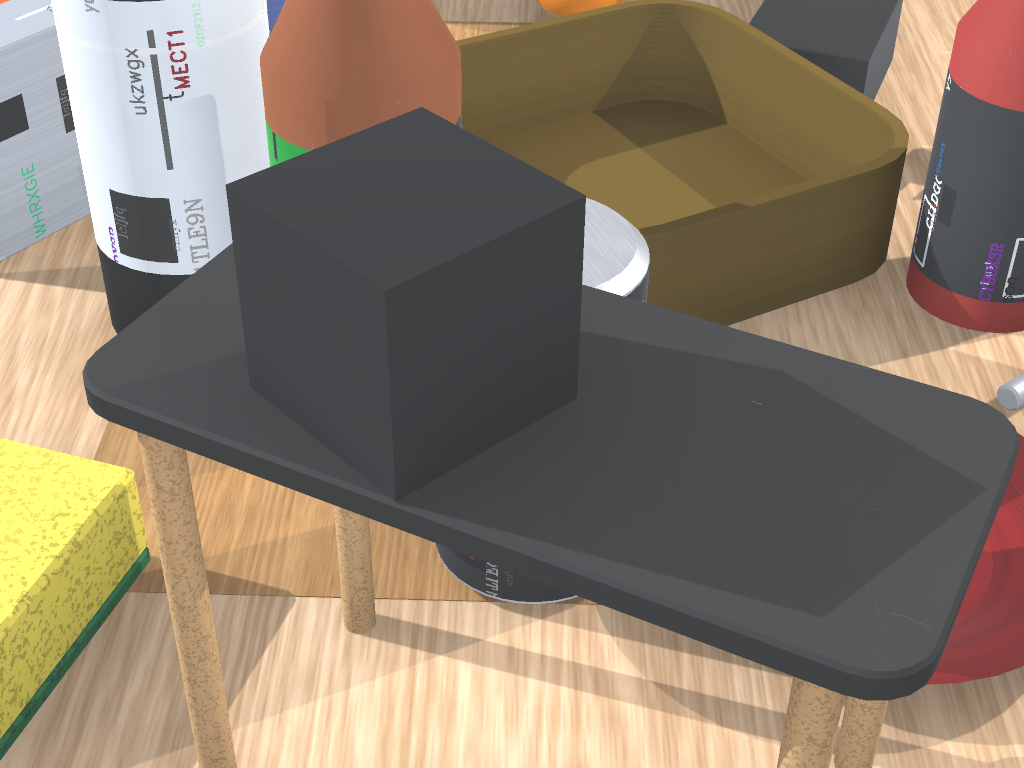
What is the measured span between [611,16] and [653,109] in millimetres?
55

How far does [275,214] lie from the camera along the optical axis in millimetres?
302

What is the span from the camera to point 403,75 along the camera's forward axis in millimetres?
481

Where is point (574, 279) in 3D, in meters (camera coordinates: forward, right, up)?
(0.319, 0.013, 0.022)

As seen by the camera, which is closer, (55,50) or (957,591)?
(957,591)

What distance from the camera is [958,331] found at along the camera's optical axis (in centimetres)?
61.9

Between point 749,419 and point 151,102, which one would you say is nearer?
point 749,419

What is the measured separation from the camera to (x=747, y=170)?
0.717m

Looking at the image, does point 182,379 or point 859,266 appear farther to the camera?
point 859,266

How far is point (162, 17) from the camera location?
0.512 m

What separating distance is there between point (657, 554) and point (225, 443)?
0.098 metres

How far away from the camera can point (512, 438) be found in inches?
12.96

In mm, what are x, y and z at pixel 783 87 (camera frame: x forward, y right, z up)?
(706, 127, 139)

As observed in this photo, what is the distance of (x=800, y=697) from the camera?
11.56 inches

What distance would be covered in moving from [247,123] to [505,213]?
0.902ft

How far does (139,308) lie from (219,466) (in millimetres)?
83

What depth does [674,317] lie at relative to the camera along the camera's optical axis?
0.366m
